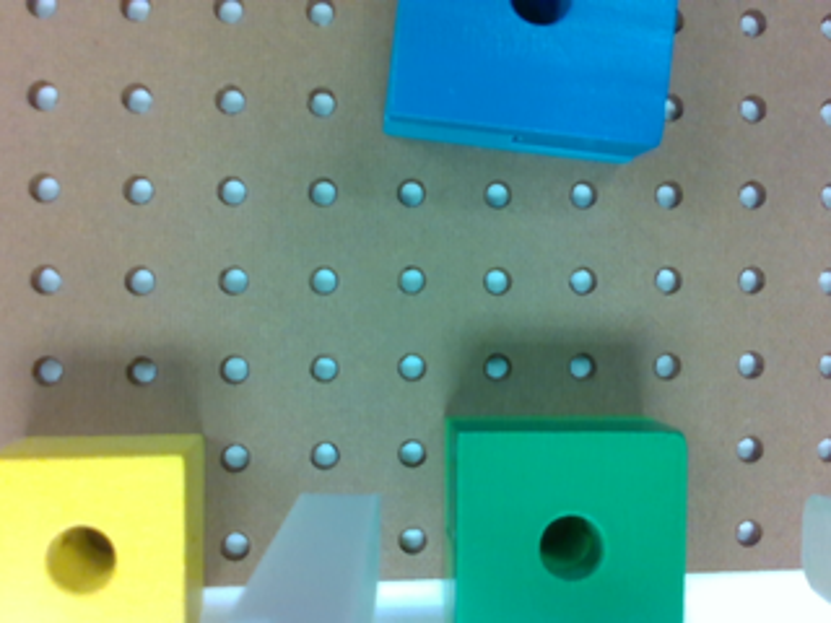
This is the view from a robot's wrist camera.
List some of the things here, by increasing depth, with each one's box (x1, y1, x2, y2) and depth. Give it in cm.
1. blue block: [384, 0, 678, 161]; 20.3 cm
2. green block: [447, 418, 688, 623]; 20.5 cm
3. yellow block: [0, 436, 205, 623]; 22.3 cm

